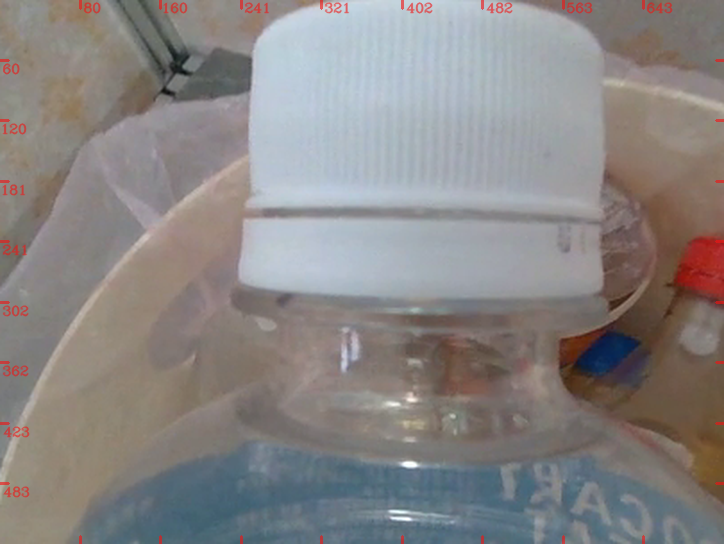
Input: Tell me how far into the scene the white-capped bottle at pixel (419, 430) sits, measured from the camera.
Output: 74 mm.
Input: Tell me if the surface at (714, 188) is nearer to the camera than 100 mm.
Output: No.
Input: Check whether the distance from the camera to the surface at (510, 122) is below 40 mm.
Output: No.
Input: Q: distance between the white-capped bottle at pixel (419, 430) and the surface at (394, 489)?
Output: 8 mm.
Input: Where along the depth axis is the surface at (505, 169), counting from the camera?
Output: 74 mm.
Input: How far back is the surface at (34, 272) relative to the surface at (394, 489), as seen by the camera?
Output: 135 mm.
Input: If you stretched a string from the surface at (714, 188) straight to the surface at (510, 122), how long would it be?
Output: 164 mm.
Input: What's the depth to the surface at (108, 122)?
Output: 759 mm.
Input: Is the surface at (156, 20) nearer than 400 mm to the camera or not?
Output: No.
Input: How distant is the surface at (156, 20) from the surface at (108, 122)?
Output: 116 mm.
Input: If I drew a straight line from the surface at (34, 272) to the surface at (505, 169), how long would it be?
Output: 169 mm.
